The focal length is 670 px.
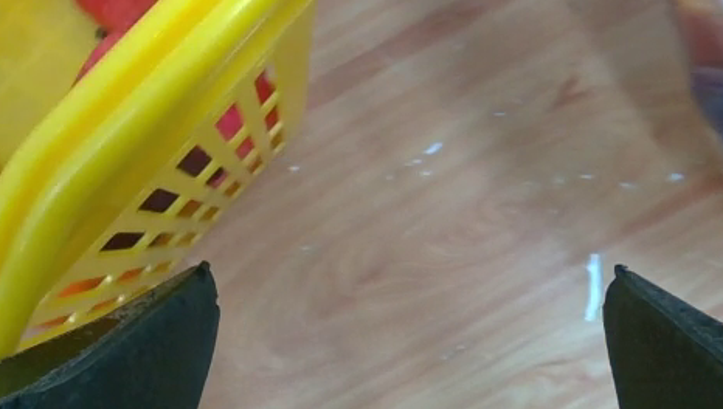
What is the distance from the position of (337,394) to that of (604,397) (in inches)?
5.23

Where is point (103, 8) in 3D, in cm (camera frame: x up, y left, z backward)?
(9.1, 11.9, -31.9)

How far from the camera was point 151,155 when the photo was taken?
0.118 metres

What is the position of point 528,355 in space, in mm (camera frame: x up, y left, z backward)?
(-75, -84, -329)

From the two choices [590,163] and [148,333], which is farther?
[590,163]

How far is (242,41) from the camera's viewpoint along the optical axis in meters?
0.113

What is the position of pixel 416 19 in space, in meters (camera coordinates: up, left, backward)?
(0.095, -0.029, -0.344)

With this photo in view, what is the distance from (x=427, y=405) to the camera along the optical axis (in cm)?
32.8

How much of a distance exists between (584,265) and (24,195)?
0.280m

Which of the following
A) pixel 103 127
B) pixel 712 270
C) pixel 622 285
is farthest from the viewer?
pixel 712 270

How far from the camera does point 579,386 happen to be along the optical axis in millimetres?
327

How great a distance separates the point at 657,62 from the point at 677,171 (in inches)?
2.28

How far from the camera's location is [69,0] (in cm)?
34.0

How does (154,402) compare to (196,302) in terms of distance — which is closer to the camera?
(154,402)

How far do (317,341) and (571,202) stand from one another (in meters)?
0.146

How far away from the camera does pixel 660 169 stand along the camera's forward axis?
334 millimetres

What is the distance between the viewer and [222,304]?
1.099 feet

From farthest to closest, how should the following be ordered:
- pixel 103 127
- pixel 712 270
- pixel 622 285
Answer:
pixel 712 270 → pixel 622 285 → pixel 103 127

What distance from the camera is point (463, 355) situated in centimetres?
33.0

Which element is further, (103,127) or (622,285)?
(622,285)

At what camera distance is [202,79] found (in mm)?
114

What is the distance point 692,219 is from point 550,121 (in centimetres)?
8.9

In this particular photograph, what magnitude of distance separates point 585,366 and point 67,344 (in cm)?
28.1
